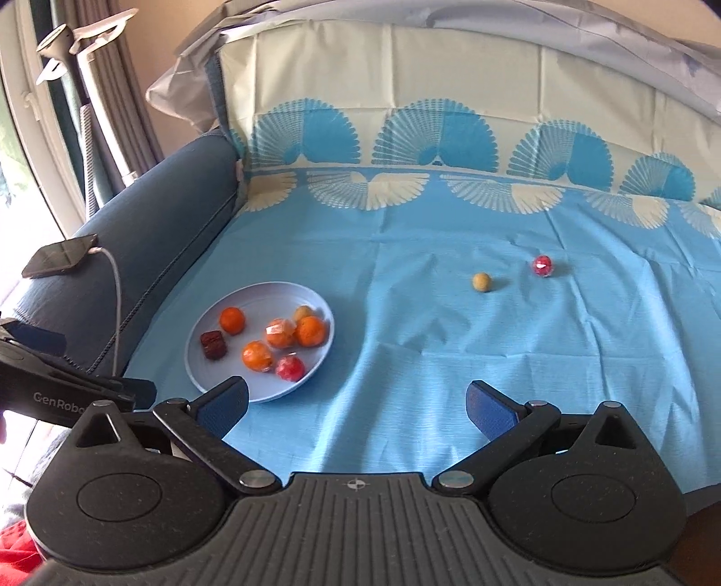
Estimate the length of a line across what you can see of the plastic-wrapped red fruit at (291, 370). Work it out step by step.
Real size ≈ 3.1 cm
Edges: (280, 359), (300, 379)
Size in pixels = √((300 - 280)² + (379 - 359)²) = 28 px
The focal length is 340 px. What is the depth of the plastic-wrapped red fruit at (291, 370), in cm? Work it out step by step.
Distance = focal length · real size / size in pixels = 340 · 3.1 / 28 = 37.6 cm
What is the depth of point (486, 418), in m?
0.110
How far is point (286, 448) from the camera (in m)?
0.318
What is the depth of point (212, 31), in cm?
53.8
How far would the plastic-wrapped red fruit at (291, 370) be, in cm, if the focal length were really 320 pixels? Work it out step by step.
Distance = focal length · real size / size in pixels = 320 · 3.1 / 28 = 35.4 cm
